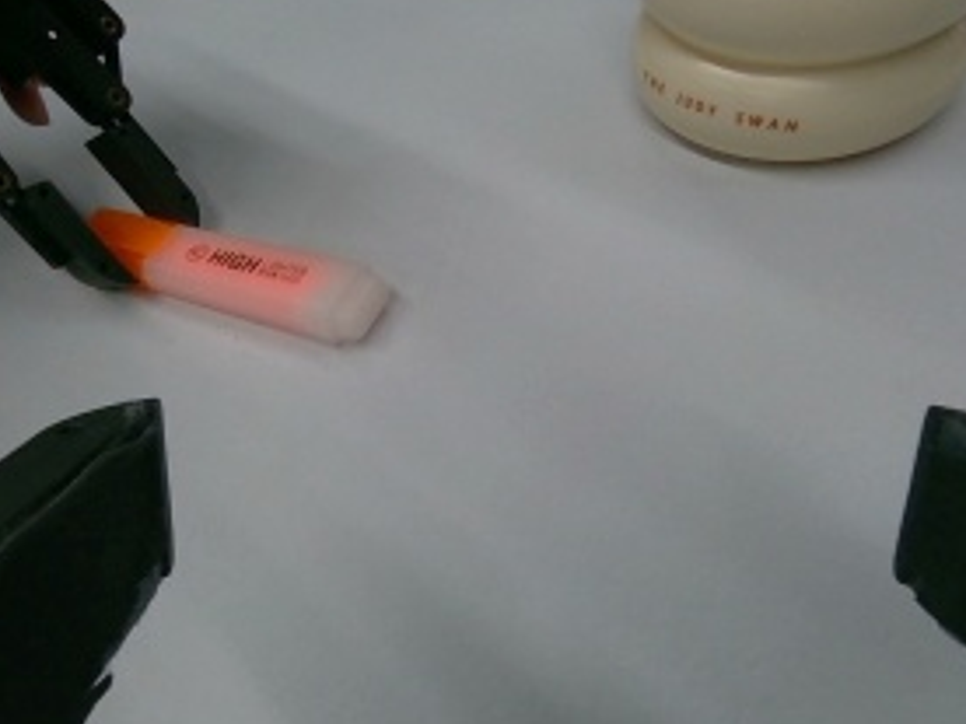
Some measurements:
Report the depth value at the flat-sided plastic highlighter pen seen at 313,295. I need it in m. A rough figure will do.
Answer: 0.22 meters
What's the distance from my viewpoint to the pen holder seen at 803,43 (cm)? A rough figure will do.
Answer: 20 centimeters
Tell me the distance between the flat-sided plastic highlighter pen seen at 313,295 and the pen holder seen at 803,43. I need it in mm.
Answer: 147 millimeters
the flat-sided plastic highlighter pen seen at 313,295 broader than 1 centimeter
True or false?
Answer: True
